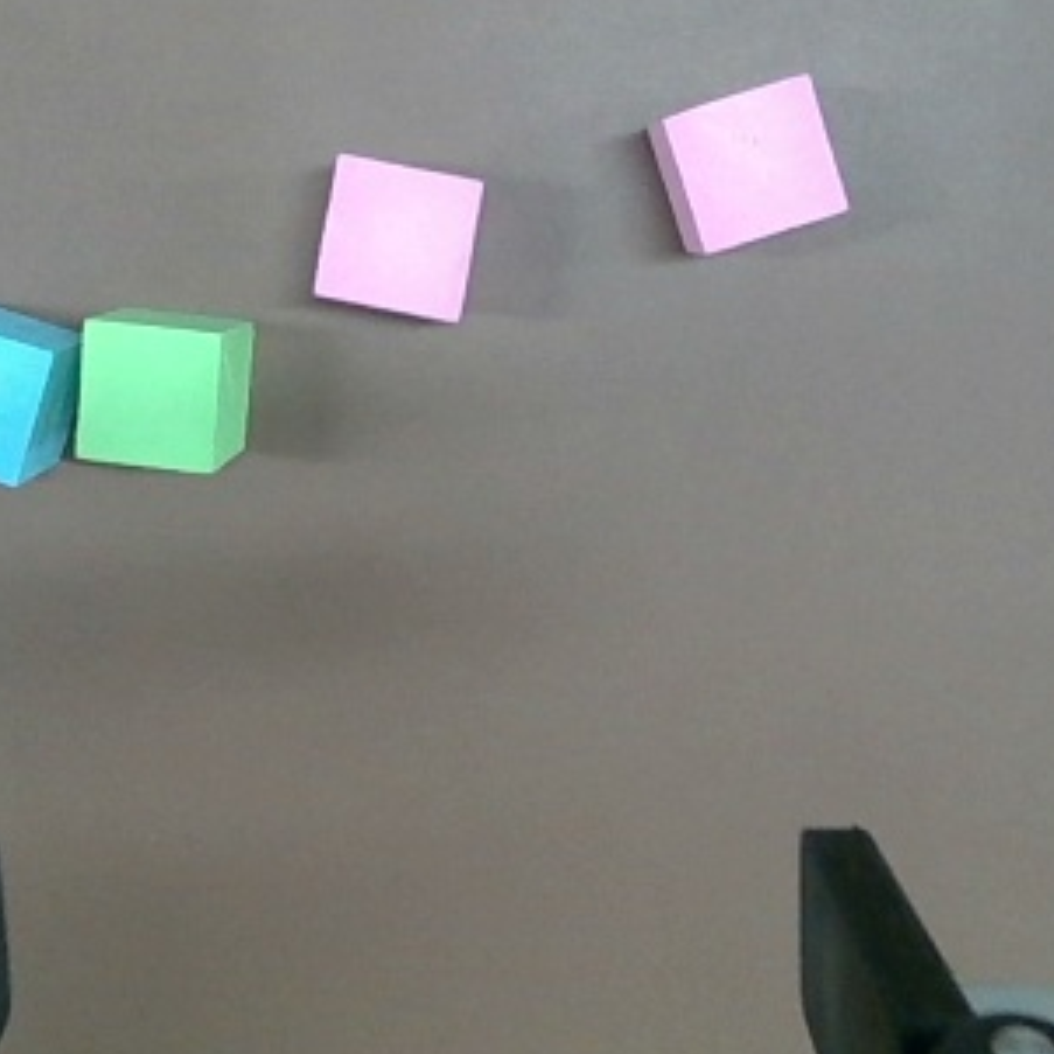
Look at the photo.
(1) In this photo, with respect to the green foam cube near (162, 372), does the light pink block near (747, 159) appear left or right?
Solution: Right.
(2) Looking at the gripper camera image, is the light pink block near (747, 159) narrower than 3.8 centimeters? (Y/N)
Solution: N.
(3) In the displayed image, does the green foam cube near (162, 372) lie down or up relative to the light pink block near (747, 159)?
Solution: Down.
